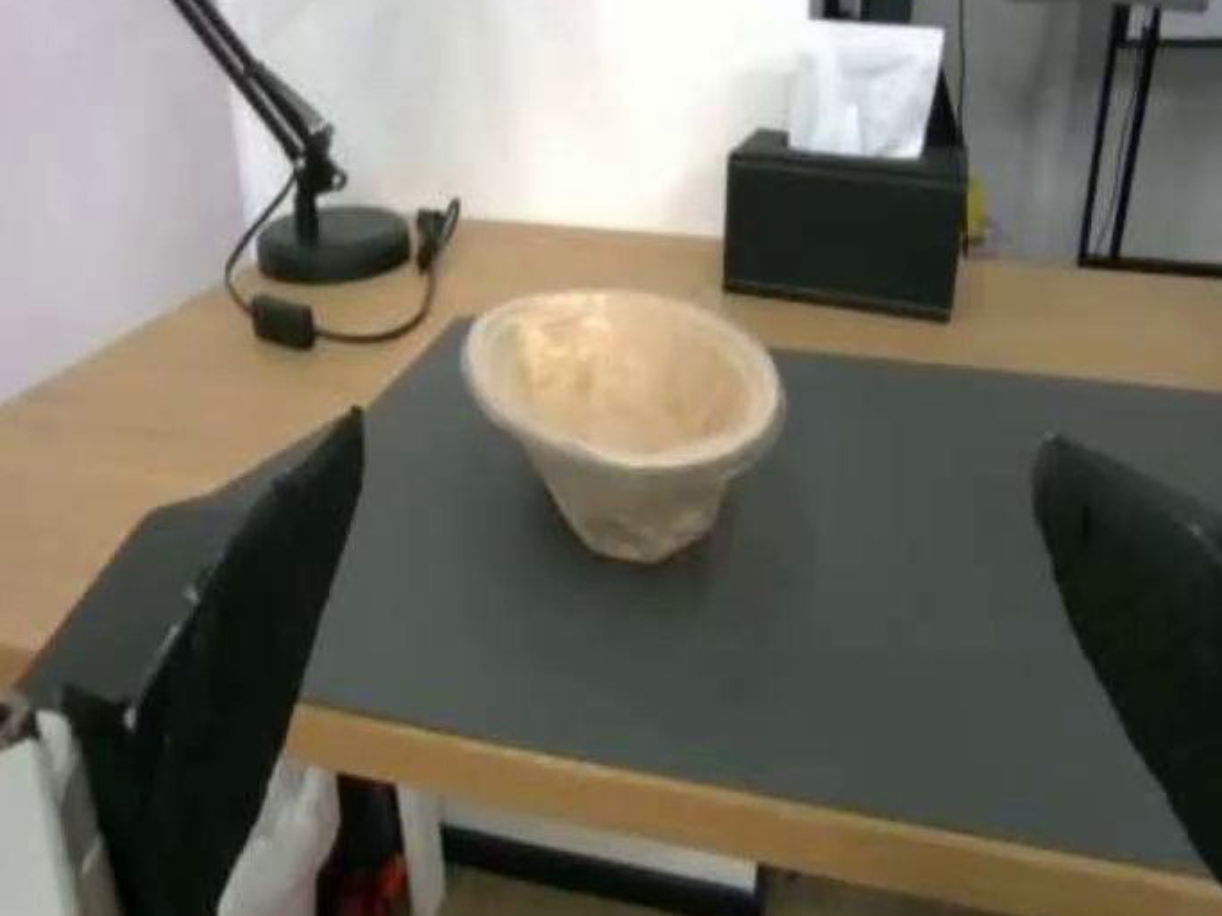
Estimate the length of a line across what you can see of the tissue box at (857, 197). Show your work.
True size ≈ 19.3 cm
Edges: (726, 191), (964, 203)
Size in the image = √((964 − 726)² + (203 − 191)²) = 238 px
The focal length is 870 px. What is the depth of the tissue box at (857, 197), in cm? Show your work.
Depth = focal length × true size ÷ size in the image = 870 × 19.3 ÷ 238 = 70.6 cm
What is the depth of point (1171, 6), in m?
1.674
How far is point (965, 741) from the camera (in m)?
0.358
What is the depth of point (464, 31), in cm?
93.3
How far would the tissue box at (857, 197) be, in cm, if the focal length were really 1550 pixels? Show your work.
Depth = focal length × true size ÷ size in the image = 1550 × 19.3 ÷ 238 = 125.7 cm
